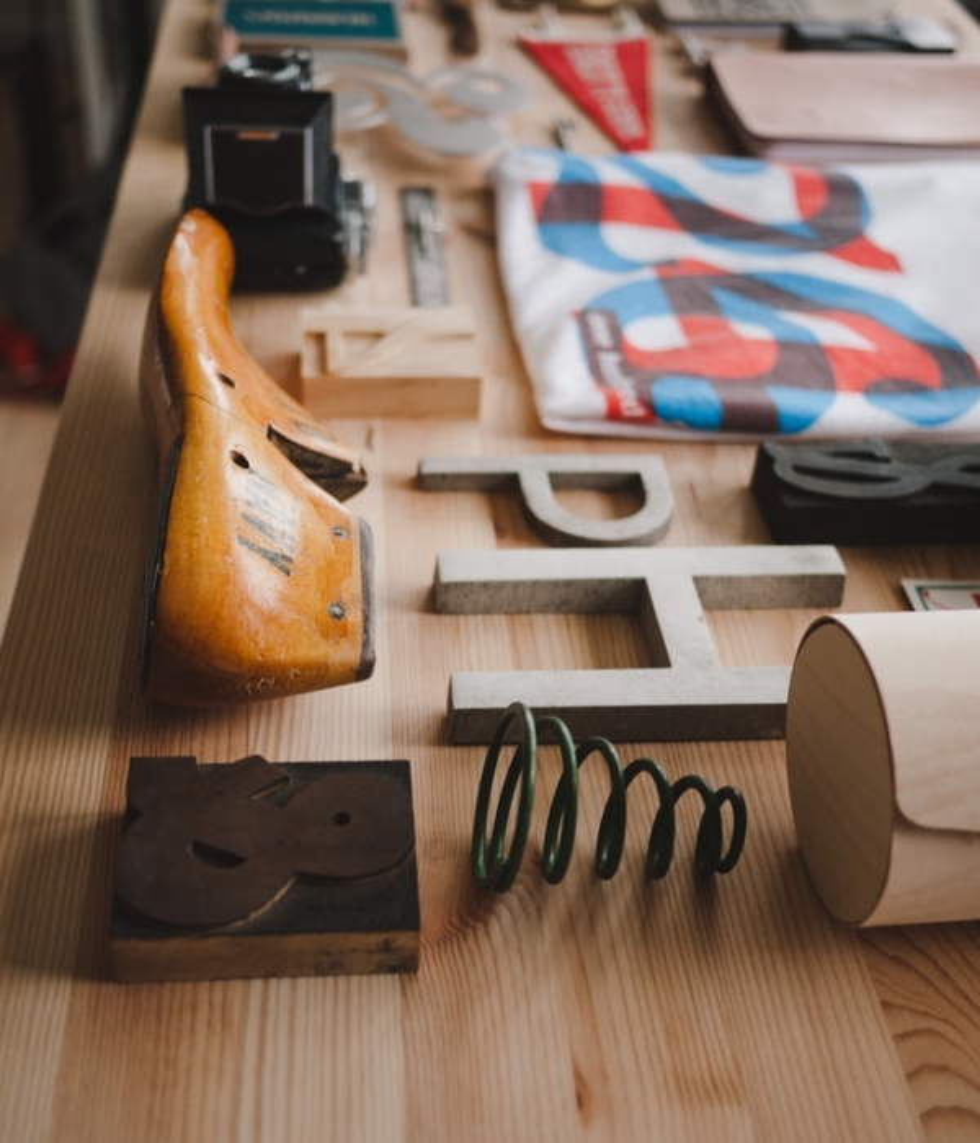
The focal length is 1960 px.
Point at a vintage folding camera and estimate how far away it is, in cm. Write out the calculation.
Pixel: (275, 175)
Endpoints: (227, 66), (324, 288)
Span in the image = sqrt((324 - 227)^2 + (288 - 66)^2) = 242 px
True span ≈ 12.2 cm
Distance = focal length * true span / span in the image = 1960 * 12.2 / 242 = 98.8 cm
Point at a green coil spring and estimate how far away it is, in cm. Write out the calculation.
Pixel: (565, 810)
Endpoints: (477, 797), (745, 830)
Span in the image = sqrt((745 - 477)^2 + (830 - 797)^2) = 270 px
True span ≈ 10.1 cm
Distance = focal length * true span / span in the image = 1960 * 10.1 / 270 = 73.3 cm
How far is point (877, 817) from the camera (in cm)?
70.2
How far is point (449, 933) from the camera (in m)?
0.72
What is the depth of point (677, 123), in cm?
120.1
